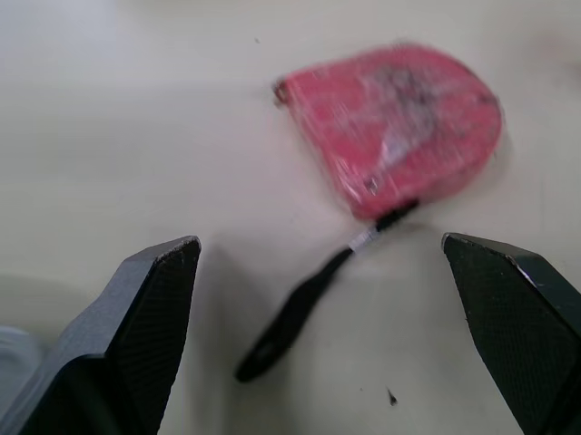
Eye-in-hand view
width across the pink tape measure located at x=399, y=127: 5.7 centimetres
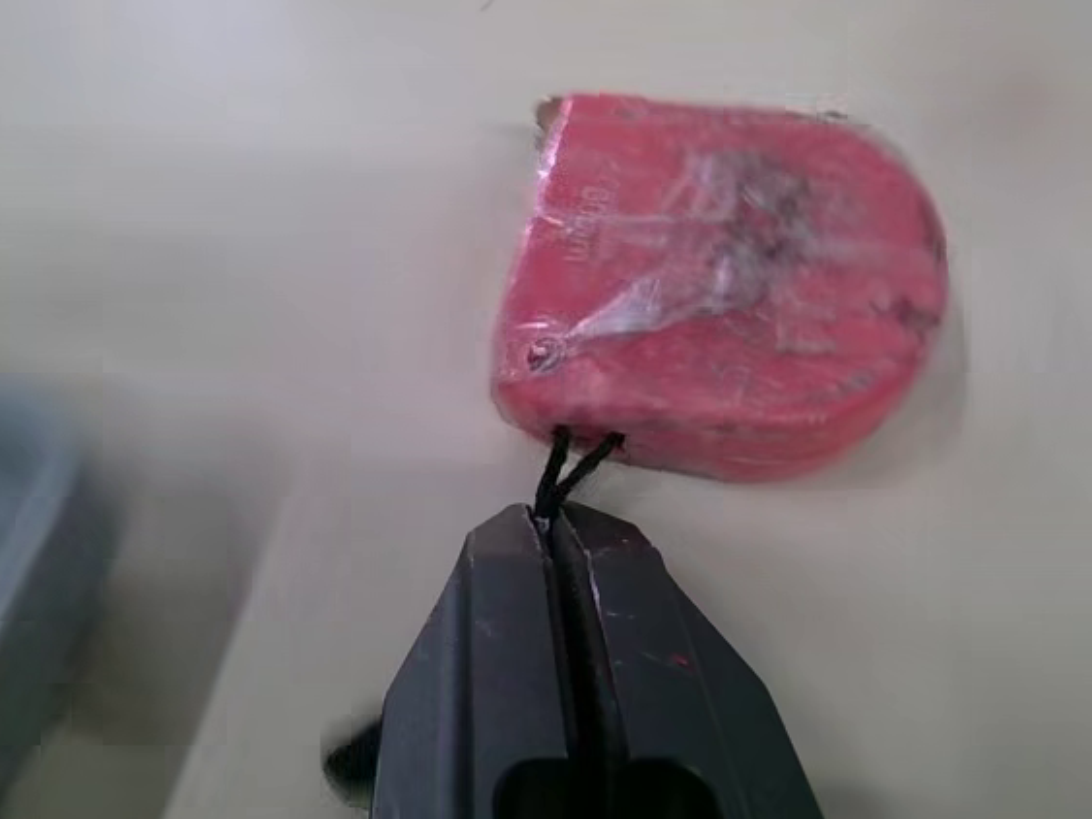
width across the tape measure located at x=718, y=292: 5.3 centimetres
